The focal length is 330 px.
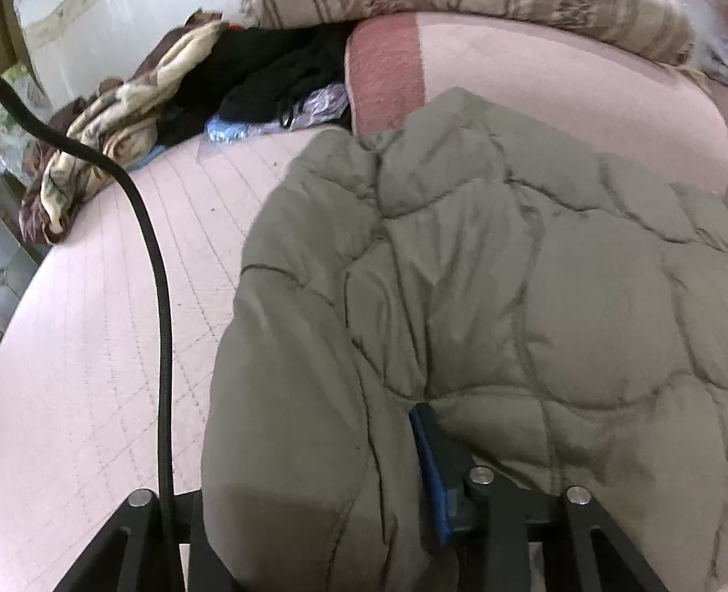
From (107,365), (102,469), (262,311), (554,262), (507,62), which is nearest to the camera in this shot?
(262,311)

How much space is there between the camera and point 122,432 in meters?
0.186

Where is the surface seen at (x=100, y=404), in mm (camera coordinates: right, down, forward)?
(-223, 85, 202)

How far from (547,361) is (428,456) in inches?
2.57

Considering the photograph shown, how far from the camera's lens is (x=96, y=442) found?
18.0 cm

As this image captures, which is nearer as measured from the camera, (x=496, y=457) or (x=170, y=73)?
(x=496, y=457)

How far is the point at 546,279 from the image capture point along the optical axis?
0.418 feet

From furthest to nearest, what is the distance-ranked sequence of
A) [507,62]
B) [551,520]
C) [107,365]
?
[507,62]
[107,365]
[551,520]

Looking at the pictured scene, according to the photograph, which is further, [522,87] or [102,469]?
[522,87]

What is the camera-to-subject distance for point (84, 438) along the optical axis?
0.181 metres

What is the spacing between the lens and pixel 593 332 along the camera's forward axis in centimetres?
10.9

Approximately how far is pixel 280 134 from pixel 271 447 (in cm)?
47.0

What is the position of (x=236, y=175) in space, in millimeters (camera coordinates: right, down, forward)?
(-160, -156, 380)

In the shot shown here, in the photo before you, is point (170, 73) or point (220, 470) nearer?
point (220, 470)

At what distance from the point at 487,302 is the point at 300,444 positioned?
9.7 centimetres

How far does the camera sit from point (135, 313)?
26.3 centimetres

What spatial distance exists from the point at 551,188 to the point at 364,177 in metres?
0.099

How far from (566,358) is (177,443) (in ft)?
0.757

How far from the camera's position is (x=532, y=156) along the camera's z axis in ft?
0.513

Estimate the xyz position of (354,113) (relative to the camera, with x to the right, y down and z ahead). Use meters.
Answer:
(-0.014, -0.275, 0.442)

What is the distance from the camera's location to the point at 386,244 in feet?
0.509

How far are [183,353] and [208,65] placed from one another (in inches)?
20.46

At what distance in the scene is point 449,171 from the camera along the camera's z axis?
16.2 cm
